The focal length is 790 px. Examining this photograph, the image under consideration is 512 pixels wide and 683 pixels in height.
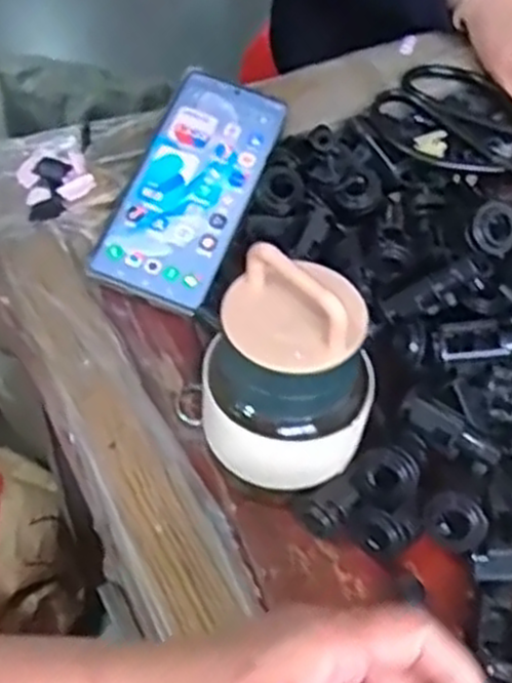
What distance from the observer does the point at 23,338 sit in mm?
437

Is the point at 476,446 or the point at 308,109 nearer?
the point at 476,446

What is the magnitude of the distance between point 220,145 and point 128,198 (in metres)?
0.068

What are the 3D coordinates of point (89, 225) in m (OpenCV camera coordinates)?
(-0.106, -0.074, 0.496)

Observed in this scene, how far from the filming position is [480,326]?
0.404 meters

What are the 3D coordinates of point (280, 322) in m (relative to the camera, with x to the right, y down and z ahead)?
(0.010, -0.008, 0.332)

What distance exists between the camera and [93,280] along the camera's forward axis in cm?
46.3

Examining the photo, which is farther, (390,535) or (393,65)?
(393,65)

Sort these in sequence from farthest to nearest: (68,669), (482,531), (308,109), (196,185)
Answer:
(308,109), (196,185), (482,531), (68,669)

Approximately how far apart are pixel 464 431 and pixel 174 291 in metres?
0.181

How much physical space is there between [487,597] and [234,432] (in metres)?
0.132

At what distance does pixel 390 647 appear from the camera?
268mm

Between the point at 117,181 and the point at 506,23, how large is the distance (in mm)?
280

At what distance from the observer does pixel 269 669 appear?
25.1 centimetres

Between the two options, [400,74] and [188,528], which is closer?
[188,528]

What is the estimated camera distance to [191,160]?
49.3 cm

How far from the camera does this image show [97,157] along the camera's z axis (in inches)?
19.97

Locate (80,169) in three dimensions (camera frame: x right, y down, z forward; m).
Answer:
(-0.117, -0.114, 0.516)

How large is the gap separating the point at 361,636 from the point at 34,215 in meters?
0.333

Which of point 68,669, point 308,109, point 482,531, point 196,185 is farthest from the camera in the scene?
point 308,109

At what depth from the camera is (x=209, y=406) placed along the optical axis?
1.232 ft

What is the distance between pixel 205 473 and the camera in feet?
1.337
